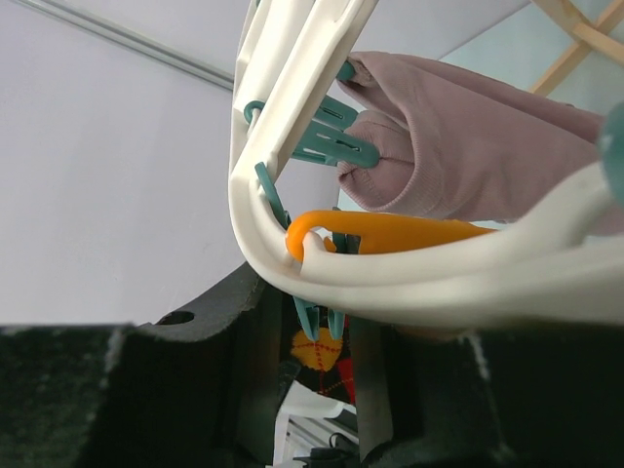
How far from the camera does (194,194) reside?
0.829 m

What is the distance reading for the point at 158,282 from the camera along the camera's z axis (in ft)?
2.636

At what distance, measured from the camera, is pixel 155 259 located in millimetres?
801

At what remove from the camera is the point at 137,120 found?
78.1cm

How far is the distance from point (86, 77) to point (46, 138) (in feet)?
0.446

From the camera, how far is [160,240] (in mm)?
805

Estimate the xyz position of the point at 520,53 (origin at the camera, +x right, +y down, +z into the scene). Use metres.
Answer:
(0.334, -0.278, 0.599)

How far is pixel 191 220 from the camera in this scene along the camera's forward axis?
2.717 feet

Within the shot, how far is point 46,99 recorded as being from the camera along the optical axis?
72.4 cm

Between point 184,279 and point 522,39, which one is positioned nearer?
point 522,39

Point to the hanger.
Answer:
(293, 68)

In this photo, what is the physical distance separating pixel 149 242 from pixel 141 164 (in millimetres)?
156

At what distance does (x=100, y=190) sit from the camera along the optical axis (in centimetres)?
76.1

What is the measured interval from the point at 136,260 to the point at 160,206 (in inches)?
4.64

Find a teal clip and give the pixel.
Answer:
(307,318)

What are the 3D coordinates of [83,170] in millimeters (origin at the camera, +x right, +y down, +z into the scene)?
(-413, -121, 748)

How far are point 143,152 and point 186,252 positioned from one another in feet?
0.707
